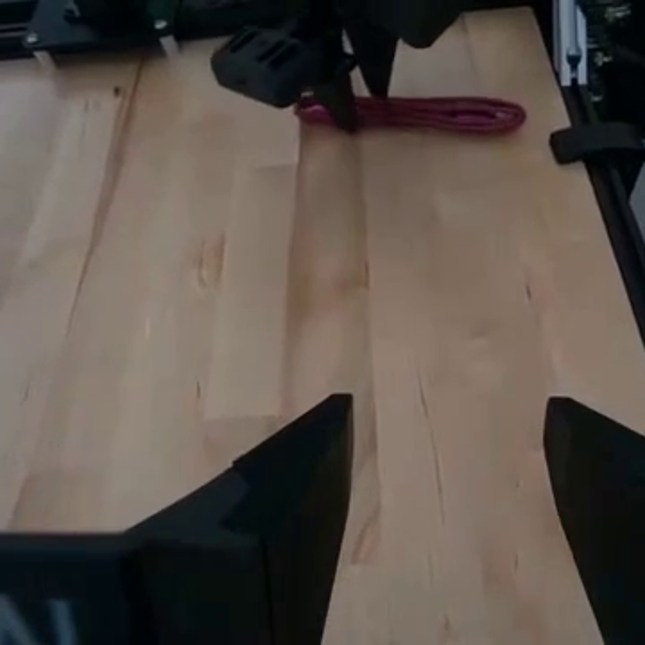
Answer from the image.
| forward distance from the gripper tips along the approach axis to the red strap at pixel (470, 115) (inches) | 13.8 |
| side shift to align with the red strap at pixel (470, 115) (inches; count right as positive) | +1.4 |
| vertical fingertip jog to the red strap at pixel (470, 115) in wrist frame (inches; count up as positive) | +2.2 |
